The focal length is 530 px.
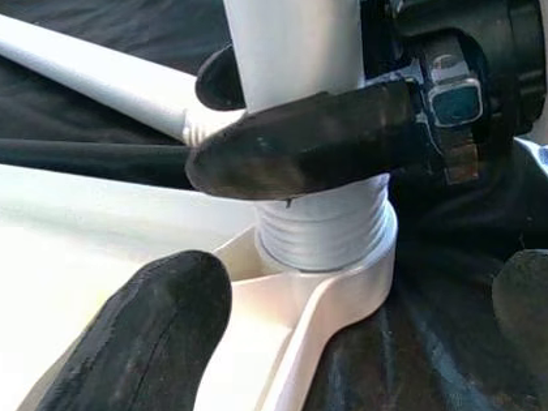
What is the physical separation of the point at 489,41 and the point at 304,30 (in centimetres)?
4.6

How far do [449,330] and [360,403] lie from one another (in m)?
0.045

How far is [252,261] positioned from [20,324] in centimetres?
9.4

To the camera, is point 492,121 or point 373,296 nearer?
point 492,121

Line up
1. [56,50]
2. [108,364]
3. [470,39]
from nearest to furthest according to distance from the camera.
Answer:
[108,364], [470,39], [56,50]

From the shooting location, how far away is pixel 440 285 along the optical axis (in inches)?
8.18

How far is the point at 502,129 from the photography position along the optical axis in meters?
0.129

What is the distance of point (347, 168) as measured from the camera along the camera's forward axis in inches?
5.38

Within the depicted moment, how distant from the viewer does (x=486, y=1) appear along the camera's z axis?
0.117 m

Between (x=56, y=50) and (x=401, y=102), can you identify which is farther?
(x=56, y=50)

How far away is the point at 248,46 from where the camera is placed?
5.73 inches

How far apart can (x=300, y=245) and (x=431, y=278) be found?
66mm

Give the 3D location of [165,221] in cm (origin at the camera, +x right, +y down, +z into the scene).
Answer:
(-4.6, 0.7, 23.1)

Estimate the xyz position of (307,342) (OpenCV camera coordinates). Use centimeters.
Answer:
(1.1, 4.4, 16.8)

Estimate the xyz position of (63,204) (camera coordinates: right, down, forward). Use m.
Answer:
(-0.097, 0.000, 0.253)

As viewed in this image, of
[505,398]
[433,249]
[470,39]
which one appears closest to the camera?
[470,39]

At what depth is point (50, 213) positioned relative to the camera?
256mm

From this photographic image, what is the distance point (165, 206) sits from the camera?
0.230 m

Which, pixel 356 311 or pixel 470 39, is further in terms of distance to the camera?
pixel 356 311

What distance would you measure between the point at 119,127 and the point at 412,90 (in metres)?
0.231

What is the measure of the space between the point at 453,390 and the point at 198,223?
119 millimetres

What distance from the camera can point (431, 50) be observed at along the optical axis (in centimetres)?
12.4

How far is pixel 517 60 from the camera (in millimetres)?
117
